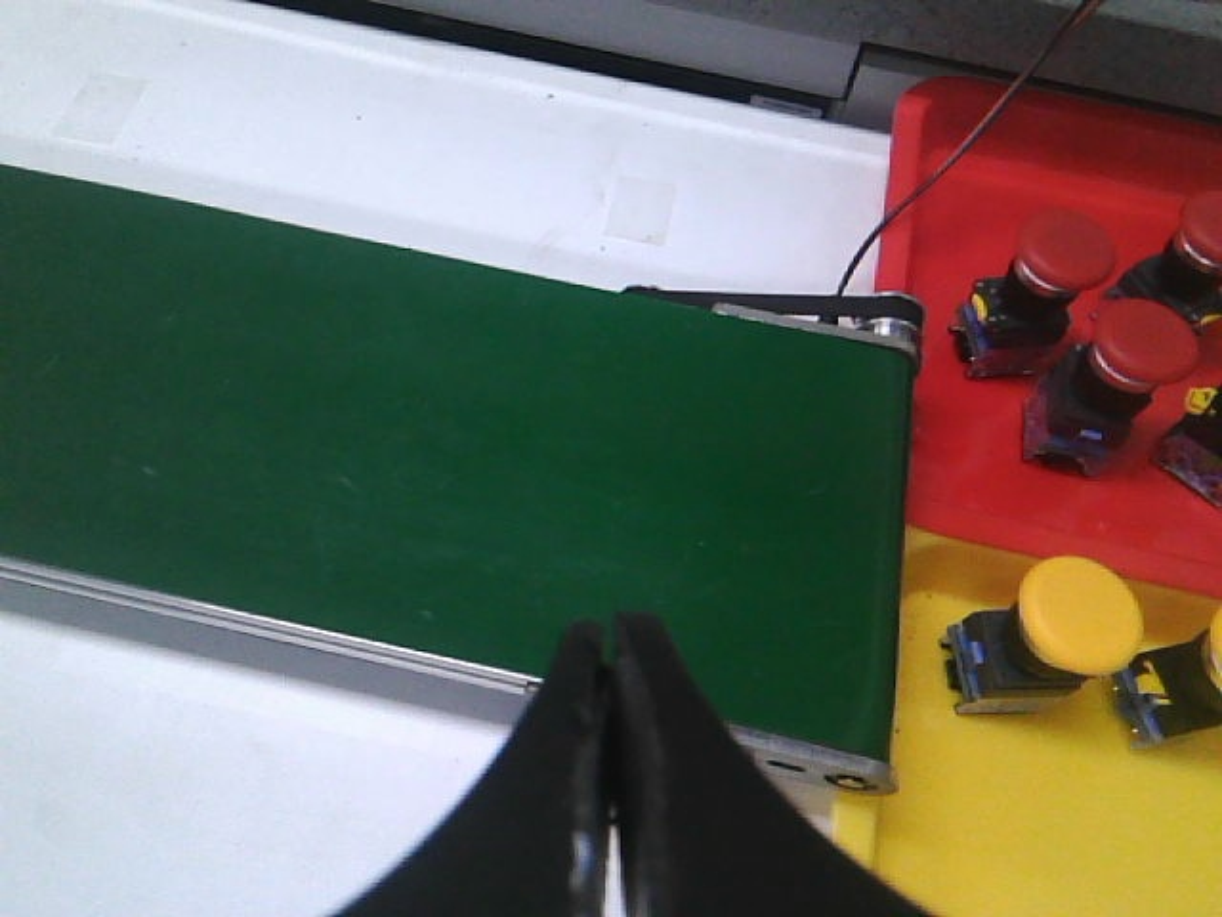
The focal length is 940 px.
Seen from the camera, of the yellow tray at (1033, 812) and the red tray at (1117, 163) the further one is the red tray.
The real width of the yellow button at (1079, 616) is roughly 3.7 cm.
Edge to edge, the red button at (1066, 249) spans 3.4 cm.
The range from the camera to the red button at (1066, 249) is 36.4 cm.
